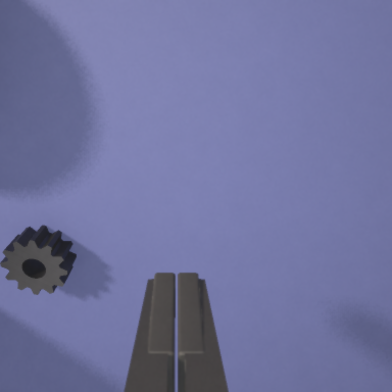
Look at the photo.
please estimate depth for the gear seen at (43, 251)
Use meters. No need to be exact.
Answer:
0.16 m
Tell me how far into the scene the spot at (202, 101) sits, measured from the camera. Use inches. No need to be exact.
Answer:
6 in
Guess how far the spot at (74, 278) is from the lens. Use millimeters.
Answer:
180 mm
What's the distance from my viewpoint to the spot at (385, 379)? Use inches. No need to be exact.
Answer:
9 in
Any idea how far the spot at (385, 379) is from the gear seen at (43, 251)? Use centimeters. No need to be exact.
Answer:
22 cm
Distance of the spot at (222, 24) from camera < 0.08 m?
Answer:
no
